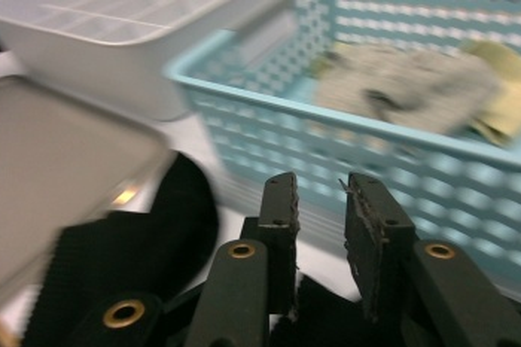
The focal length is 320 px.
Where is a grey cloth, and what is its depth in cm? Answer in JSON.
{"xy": [422, 90], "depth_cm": 22.7}
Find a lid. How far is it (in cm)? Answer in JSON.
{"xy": [66, 155], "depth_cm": 28.1}
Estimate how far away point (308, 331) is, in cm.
15.3
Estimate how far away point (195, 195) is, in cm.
19.5
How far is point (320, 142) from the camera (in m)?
0.16
